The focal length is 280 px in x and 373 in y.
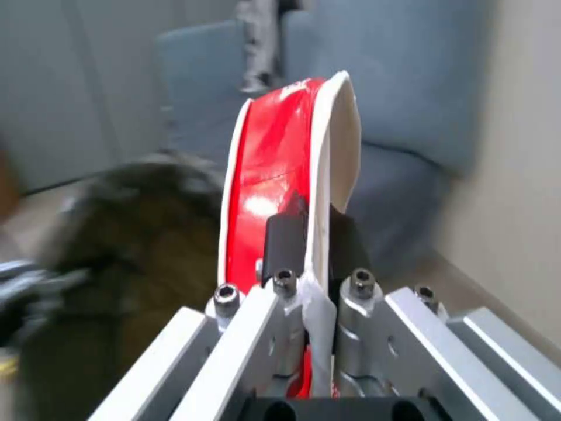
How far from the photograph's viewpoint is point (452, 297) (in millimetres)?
815

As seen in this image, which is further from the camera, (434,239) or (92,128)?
(92,128)

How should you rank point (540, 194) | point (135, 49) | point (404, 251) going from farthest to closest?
point (135, 49), point (404, 251), point (540, 194)

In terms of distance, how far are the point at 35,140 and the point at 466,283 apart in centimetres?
208.1

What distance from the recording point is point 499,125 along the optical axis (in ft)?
2.240

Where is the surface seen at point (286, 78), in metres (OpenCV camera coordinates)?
(0.026, -0.524, 1.481)

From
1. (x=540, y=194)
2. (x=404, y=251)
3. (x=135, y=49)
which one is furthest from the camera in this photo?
(x=135, y=49)

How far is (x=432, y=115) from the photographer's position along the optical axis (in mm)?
700

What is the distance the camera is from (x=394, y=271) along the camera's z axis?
0.824 metres

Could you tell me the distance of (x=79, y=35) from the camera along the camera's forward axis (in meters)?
1.470

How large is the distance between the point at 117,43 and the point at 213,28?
0.519 metres

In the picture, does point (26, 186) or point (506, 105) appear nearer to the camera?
point (506, 105)

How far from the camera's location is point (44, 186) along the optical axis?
163.7cm

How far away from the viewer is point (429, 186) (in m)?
0.757

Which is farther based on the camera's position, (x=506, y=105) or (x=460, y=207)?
(x=460, y=207)

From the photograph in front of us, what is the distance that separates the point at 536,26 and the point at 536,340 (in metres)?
0.550

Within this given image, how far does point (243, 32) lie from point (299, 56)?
0.550 meters

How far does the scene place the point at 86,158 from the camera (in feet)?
5.506

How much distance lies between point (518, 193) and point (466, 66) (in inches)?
10.55

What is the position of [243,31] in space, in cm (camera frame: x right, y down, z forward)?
(-21.7, -79.4, 166.3)

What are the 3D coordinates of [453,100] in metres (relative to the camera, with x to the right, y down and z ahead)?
(0.407, -0.199, 0.667)

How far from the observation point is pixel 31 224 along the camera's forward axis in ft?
4.621

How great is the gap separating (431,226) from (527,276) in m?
0.235
